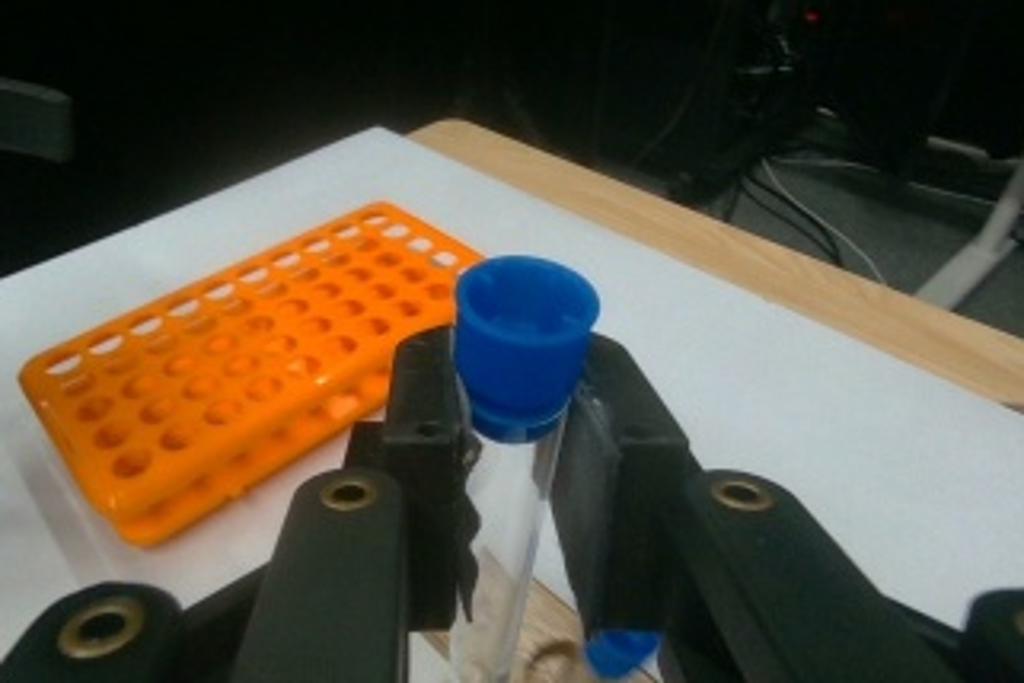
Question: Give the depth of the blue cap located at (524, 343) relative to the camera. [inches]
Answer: about 2.6 in

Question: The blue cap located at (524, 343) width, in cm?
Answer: about 1.3 cm

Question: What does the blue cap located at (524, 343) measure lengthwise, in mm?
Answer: about 20 mm

